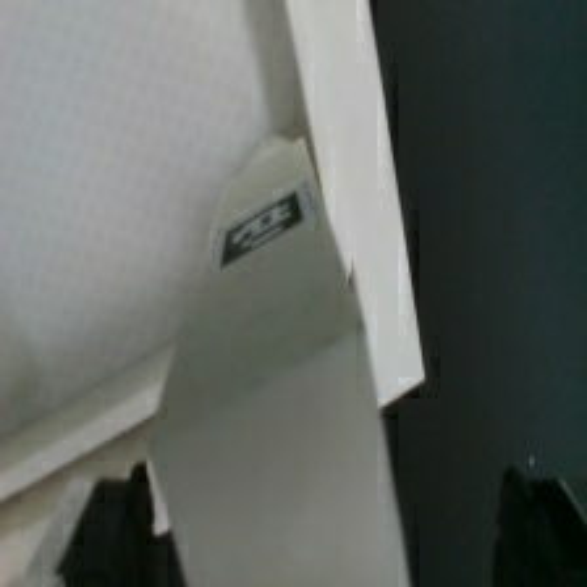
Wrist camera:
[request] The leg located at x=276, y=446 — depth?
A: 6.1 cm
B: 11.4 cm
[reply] A
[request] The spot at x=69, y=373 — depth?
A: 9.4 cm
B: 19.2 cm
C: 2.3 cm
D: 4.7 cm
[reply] B
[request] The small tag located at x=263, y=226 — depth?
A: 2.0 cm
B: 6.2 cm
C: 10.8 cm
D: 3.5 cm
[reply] C
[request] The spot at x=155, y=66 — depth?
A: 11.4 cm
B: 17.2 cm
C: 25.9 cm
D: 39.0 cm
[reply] B
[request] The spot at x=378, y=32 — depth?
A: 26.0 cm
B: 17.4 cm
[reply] B
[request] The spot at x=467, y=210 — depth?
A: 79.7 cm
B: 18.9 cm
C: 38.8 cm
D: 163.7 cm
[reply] B
